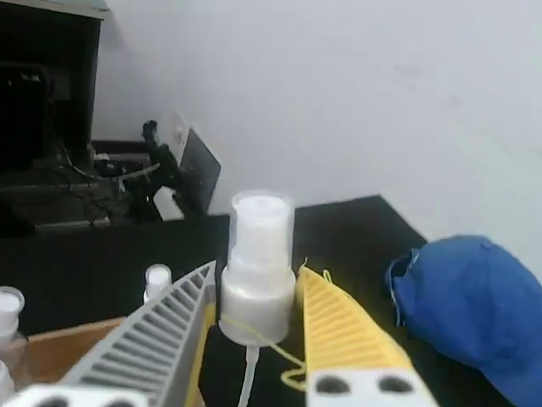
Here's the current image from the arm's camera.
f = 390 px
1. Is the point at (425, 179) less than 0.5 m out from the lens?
No.
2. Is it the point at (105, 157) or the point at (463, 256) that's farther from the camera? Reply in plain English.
Of the pair the point at (105, 157) and the point at (463, 256), the one farther out is the point at (105, 157).
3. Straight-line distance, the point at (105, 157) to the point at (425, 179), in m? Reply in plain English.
Taking depth into account, the point at (105, 157) and the point at (425, 179) are 1.582 m apart.
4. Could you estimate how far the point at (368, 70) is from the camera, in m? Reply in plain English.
The z-distance from the camera to the point at (368, 70) is 0.766 m.
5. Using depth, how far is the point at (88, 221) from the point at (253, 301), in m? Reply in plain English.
The point at (88, 221) and the point at (253, 301) sit about 1.614 m from each other.
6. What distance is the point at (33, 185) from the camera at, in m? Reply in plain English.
From the lens, the point at (33, 185) is about 1.616 m away.
